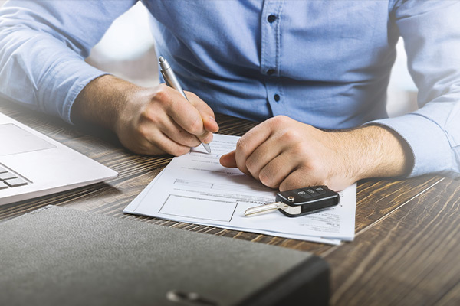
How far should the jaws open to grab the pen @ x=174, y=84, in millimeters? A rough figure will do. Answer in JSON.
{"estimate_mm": 11}
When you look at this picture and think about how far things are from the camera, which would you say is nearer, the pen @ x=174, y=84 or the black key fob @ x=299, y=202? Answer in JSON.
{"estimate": "black key fob"}
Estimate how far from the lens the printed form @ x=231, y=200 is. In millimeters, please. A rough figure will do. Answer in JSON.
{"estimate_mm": 674}
